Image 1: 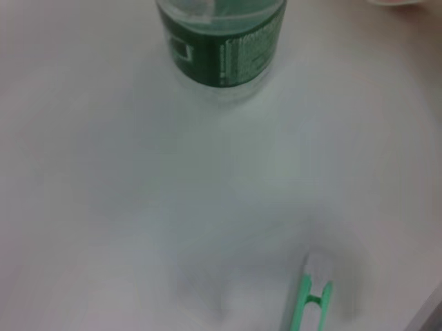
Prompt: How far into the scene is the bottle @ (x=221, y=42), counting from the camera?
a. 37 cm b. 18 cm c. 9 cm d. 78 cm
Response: b. 18 cm

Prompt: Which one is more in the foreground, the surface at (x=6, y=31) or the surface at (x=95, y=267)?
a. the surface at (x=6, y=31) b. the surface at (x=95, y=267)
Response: b. the surface at (x=95, y=267)

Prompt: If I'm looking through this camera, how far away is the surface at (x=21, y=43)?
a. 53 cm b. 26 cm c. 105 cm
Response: b. 26 cm

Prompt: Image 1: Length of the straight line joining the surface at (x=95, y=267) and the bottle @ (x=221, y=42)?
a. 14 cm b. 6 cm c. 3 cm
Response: a. 14 cm

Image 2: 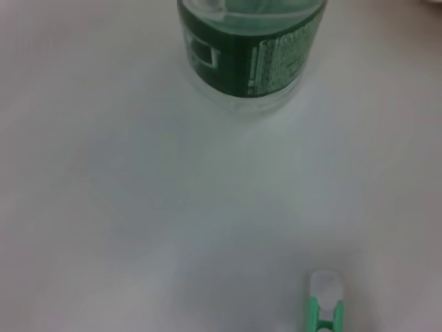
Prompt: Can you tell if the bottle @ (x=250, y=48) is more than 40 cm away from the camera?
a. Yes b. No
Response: b. No

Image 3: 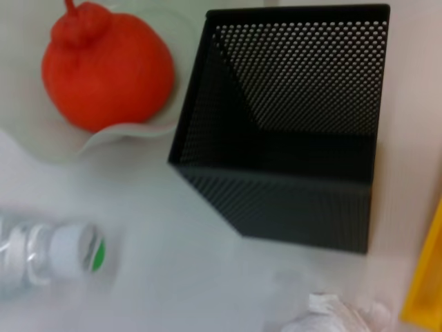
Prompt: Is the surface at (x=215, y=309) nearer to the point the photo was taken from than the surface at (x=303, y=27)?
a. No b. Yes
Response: a. No

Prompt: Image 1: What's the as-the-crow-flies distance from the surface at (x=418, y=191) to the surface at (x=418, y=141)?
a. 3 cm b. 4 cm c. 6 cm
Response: a. 3 cm

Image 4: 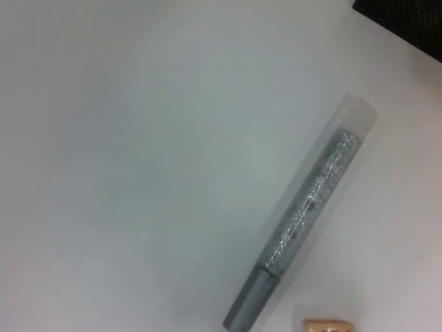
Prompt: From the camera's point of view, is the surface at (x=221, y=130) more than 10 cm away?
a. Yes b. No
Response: a. Yes

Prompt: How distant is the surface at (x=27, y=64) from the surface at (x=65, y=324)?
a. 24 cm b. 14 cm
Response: b. 14 cm

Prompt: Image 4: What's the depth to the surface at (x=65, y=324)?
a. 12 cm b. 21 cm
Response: b. 21 cm

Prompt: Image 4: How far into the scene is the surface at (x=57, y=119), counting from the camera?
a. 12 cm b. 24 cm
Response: b. 24 cm

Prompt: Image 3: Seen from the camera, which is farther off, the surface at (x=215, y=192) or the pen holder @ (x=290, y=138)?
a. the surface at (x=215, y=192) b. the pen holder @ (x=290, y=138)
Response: b. the pen holder @ (x=290, y=138)

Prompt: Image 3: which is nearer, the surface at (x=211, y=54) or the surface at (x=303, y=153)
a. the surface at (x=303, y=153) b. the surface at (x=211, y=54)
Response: b. the surface at (x=211, y=54)

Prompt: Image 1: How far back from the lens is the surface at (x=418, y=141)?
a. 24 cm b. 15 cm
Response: a. 24 cm

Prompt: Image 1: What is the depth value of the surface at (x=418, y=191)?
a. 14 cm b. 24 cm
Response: b. 24 cm

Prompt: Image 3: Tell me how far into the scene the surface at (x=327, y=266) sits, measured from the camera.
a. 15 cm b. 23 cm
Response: b. 23 cm

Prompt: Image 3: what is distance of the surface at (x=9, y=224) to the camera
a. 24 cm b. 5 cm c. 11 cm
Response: a. 24 cm

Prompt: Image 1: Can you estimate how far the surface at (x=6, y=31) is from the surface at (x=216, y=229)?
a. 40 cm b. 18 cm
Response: b. 18 cm

